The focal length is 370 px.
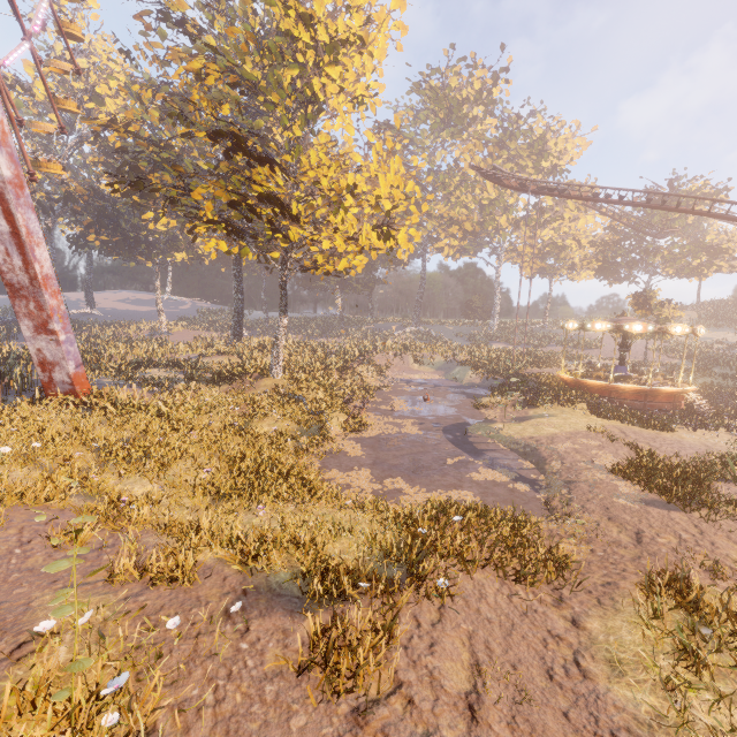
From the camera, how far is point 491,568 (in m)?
6.69

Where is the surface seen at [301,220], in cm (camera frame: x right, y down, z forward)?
(-263, -577, 1436)

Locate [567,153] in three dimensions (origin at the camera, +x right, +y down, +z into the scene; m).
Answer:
(29.33, -31.71, 54.41)

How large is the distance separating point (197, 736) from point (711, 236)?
62234 mm

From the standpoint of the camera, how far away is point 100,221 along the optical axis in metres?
42.8

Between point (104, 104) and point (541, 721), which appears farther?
point (104, 104)

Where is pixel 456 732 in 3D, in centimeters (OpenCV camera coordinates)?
(94, 388, 392)

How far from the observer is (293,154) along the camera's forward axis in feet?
44.1

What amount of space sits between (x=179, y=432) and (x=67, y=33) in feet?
99.5

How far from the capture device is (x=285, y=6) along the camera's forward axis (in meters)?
14.1

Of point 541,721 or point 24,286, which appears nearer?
point 541,721

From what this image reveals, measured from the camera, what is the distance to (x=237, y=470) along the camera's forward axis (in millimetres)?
11258

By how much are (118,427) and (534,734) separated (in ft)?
47.1

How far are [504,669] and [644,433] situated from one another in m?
15.7

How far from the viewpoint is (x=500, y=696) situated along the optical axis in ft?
14.6

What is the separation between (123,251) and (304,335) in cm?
2640

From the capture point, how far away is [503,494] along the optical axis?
1084 cm

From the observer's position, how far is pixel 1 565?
6211mm

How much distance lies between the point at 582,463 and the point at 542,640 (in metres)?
8.36

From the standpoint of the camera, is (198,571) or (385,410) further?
(385,410)

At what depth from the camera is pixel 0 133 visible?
11.5m

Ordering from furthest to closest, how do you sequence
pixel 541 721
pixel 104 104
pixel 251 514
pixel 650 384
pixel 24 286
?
1. pixel 104 104
2. pixel 650 384
3. pixel 24 286
4. pixel 251 514
5. pixel 541 721

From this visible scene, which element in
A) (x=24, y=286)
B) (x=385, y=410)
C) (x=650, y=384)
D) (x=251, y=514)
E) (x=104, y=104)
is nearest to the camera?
(x=251, y=514)
